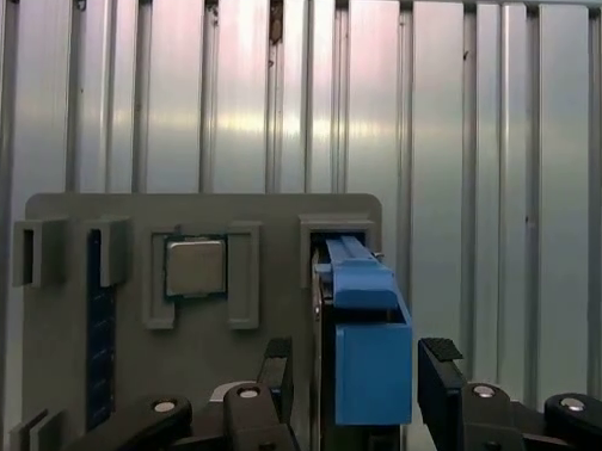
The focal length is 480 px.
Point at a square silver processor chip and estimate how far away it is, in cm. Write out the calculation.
Pixel: (195, 266)
Opposite edges: (166, 267), (225, 267)
Size in the image = 225 - 166 = 59 px
Real size ~ 3.2 cm
Depth = focal length * real size / size in the image = 480 * 3.2 / 59 = 26.0 cm
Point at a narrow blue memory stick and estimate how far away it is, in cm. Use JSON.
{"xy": [93, 335], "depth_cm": 25.0}
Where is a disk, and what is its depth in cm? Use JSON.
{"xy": [370, 325], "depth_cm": 12.7}
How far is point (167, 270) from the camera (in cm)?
26.1
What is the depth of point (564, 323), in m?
0.287
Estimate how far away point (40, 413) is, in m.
0.263
